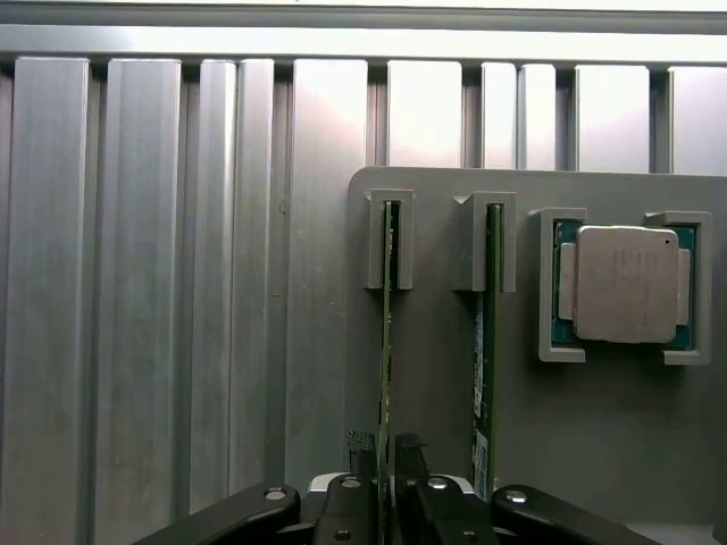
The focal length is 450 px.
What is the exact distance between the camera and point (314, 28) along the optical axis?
0.19m

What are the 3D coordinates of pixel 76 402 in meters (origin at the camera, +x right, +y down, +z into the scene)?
(-0.120, 0.052, 0.186)

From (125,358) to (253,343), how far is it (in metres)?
0.05

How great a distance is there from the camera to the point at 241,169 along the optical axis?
188mm

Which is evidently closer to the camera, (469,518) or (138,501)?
(469,518)

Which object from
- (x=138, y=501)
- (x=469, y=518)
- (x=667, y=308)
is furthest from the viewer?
(x=138, y=501)

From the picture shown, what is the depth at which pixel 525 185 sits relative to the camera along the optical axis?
7.09 inches

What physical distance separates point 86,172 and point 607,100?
0.22 metres

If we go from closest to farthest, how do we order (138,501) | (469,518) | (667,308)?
(469,518) → (667,308) → (138,501)

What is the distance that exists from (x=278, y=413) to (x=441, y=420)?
0.218 feet

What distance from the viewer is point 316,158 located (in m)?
0.19

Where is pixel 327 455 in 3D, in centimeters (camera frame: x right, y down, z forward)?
(-1.4, 7.3, 18.2)

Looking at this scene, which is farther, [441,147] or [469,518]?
[441,147]

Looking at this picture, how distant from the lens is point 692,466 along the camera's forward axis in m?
0.18

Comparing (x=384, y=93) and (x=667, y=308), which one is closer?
(x=667, y=308)

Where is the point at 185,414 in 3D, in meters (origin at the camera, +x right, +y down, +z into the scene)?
(-0.074, 0.058, 0.187)

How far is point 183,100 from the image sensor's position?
0.635ft

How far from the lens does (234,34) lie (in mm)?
189

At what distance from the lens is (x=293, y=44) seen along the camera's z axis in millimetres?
189

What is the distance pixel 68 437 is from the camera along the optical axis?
0.18m

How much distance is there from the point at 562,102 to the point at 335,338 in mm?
141

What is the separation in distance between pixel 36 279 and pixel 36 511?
9.7 cm

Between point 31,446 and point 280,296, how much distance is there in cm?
12.2
